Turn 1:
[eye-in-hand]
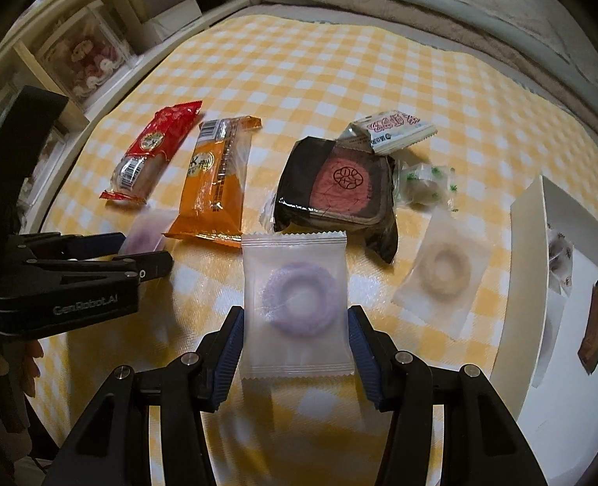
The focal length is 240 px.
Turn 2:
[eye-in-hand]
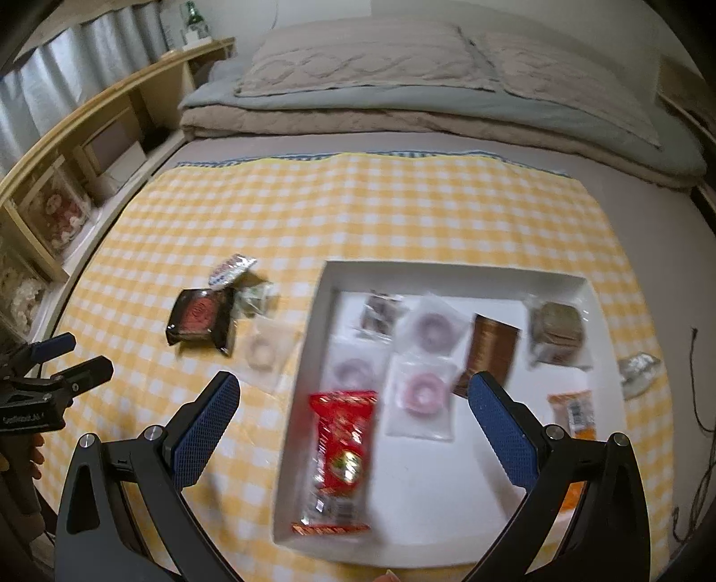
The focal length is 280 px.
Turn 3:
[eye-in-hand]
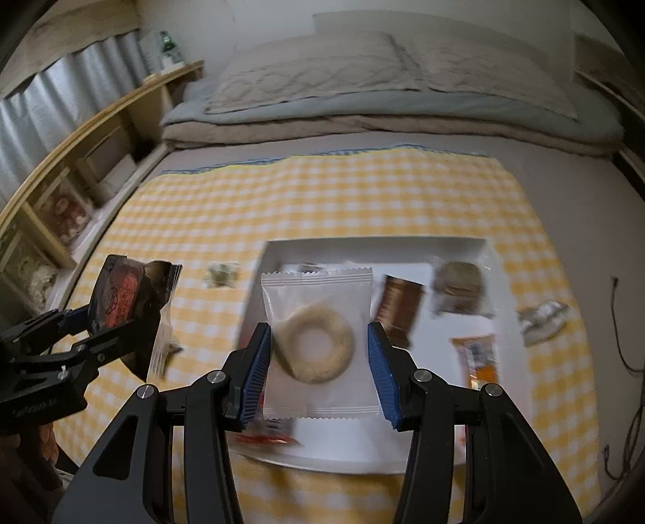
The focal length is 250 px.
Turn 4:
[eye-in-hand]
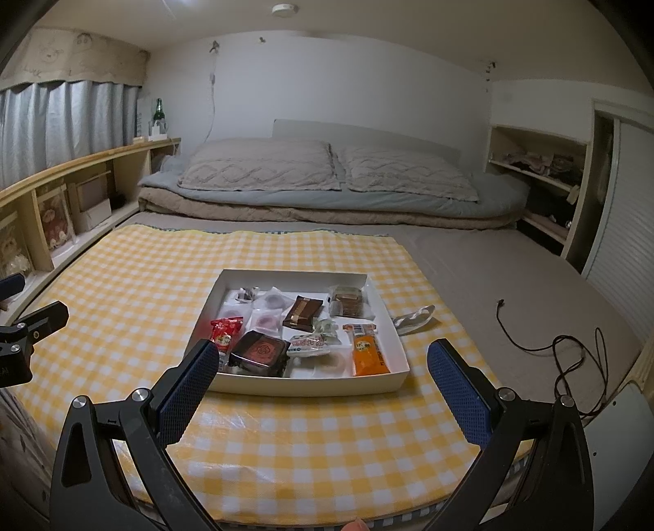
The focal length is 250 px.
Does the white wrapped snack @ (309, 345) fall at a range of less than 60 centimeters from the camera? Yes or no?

Yes

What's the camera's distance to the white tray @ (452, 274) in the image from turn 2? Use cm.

I'd estimate 27.3 centimeters.

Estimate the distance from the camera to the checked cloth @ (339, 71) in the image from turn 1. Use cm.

The camera is 23.3 centimeters from the checked cloth @ (339, 71) in the image from turn 1.

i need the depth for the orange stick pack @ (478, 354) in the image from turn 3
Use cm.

21.6 centimeters.

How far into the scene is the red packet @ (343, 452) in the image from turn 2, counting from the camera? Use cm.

The red packet @ (343, 452) in the image from turn 2 sits about 18.9 centimeters away.

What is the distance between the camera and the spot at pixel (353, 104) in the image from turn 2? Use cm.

About 55.6 centimeters from the camera.

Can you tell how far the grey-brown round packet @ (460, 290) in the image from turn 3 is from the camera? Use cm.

Depth: 26.2 centimeters.

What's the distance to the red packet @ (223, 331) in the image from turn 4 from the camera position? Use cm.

37.5 centimeters, roughly.

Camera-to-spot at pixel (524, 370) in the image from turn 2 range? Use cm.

I'd estimate 23.5 centimeters.

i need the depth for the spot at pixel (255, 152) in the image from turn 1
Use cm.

Somewhere near 19.6 centimeters.

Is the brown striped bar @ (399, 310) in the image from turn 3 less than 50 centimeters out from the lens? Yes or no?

Yes

